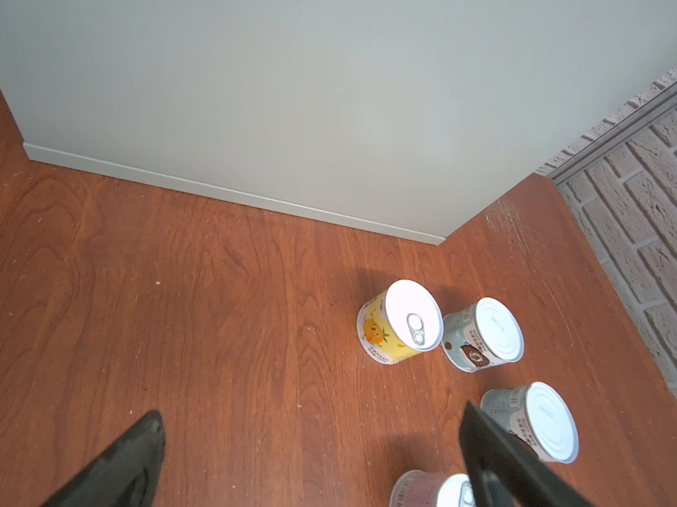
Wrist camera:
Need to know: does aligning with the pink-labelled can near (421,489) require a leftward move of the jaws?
No.
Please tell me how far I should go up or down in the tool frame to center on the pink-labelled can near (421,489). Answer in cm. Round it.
down 21
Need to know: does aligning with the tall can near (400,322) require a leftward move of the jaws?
No.
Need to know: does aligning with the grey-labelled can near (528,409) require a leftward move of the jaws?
No.
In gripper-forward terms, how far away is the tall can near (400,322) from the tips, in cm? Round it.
19
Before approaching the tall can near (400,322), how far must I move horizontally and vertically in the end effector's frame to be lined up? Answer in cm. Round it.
right 9; down 12
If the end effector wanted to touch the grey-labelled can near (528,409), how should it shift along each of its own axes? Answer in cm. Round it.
right 24; down 20; forward 16
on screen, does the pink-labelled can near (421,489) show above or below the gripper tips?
Below.
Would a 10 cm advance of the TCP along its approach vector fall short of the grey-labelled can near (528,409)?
Yes.
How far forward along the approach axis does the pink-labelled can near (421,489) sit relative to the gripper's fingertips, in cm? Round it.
9
